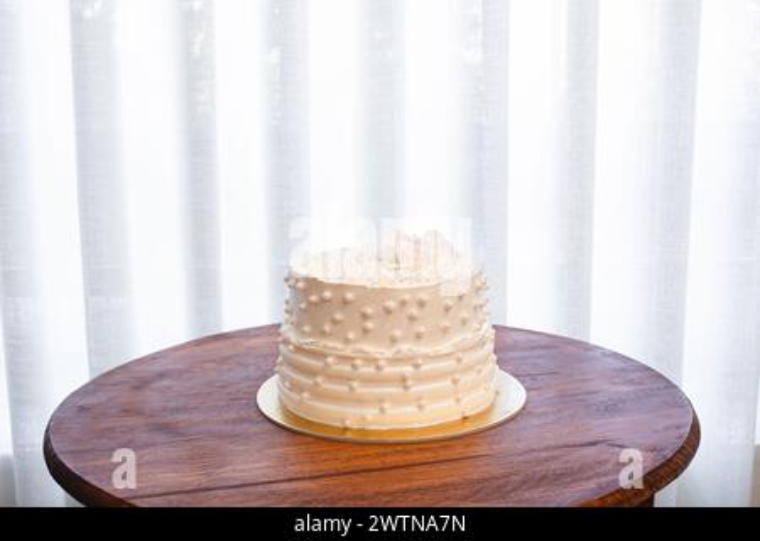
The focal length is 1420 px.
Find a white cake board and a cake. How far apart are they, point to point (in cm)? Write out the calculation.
White cake board: pixel (409, 435), depth: about 126.9 cm
Cake: pixel (385, 337), depth: about 127.8 cm
Difference across the image: about 8.9 cm
Depth difference = 127.8 - 126.9 = 0.9 cm
Total distance = sqrt(difference across the image^2 + depth difference^2) = sqrt(8.9^2 + 0.9^2) = 8.9 cm
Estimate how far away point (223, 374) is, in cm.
145.3
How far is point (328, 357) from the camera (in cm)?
128.8
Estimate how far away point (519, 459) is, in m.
1.227
